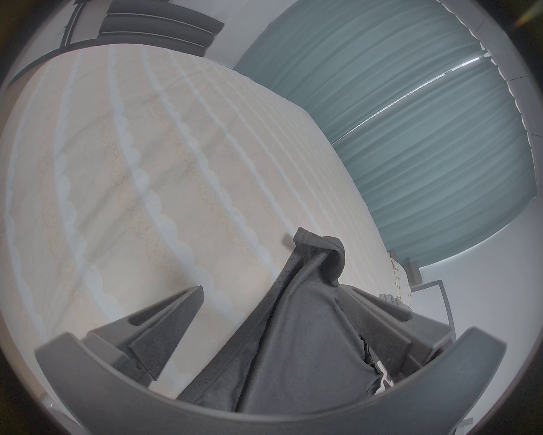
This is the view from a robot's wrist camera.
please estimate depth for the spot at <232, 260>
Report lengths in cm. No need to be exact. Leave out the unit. 15
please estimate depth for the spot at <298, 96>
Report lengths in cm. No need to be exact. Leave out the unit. 122
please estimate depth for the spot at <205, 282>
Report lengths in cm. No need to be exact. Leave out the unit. 12
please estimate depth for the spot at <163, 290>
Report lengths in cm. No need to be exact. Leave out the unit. 9
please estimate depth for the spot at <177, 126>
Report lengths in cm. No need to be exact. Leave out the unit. 16
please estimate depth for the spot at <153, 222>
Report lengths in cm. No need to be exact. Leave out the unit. 11
